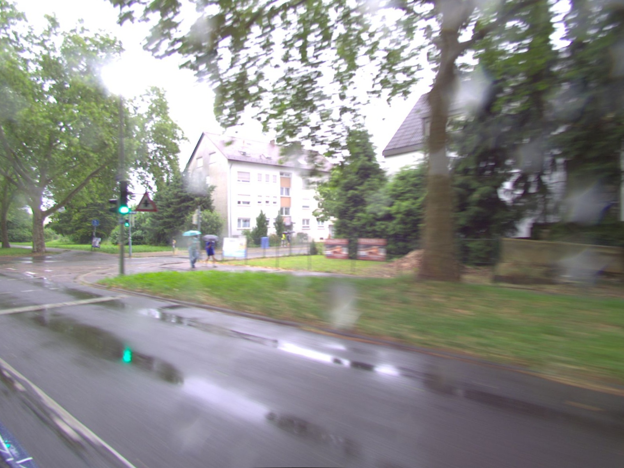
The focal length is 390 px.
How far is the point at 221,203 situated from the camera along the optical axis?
1870 inches

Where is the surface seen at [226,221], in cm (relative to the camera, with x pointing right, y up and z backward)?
(-1032, 147, -4661)

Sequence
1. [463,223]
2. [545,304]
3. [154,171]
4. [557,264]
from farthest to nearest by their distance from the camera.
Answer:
[154,171] > [463,223] > [557,264] > [545,304]

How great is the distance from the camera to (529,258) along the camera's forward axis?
1391 centimetres

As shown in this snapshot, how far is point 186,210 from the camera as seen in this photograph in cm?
4470

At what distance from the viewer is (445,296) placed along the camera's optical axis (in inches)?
300

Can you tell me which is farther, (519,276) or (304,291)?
(519,276)

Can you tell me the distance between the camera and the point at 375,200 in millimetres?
23747

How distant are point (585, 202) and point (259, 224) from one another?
3390 cm

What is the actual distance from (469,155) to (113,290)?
1671 centimetres

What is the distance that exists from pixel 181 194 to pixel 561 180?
37.1m

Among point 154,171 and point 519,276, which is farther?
point 154,171

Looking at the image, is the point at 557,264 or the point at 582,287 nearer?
the point at 582,287

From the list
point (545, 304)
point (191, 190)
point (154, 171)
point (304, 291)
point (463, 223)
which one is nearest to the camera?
point (545, 304)

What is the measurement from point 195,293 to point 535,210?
49.7 feet

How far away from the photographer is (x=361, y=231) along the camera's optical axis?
78.8 feet

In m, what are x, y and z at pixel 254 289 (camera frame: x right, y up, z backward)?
(-1.43, -1.32, -9.47)

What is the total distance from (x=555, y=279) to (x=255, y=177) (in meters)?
40.2

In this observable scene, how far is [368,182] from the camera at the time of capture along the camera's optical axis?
2439 centimetres

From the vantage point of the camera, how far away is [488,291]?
7961 millimetres

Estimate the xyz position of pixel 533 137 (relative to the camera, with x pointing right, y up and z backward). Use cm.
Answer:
(940, 401, -1682)

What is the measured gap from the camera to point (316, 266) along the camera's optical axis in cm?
2045

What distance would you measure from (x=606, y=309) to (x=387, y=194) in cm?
1661
